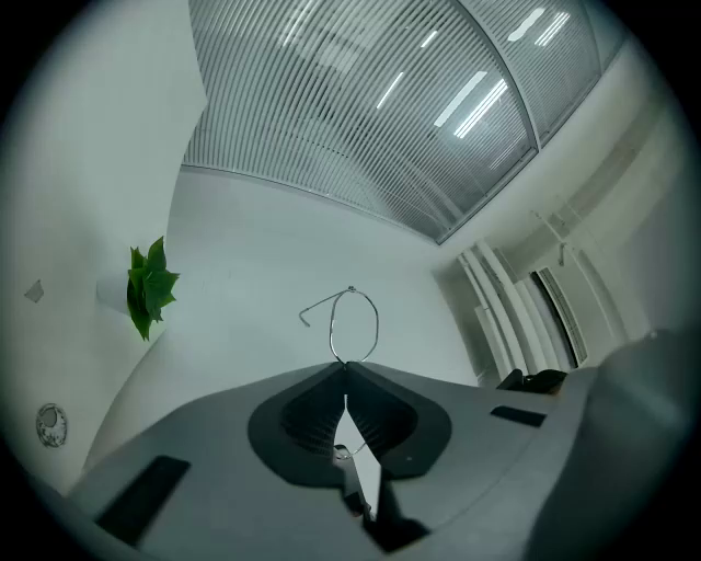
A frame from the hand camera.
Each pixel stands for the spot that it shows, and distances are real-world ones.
**What distance separates point (404, 306) from point (311, 195)?**
Just about 0.837 m.

**What distance separates point (352, 312) from point (451, 182)?**
Just about 0.926 m.

**What distance separates point (426, 156) from point (457, 153)?**
Just about 0.191 m.

**Give me the depth of point (451, 182).**
Maybe 0.791 m.

**Give me the range from the camera to point (426, 156).**
I'd say 0.647 m.

**Give the depth of point (352, 312) relative to the camera.**
Approximately 0.788 m.

**How much distance separates the camera from point (457, 153)?**
Approximately 0.643 m.

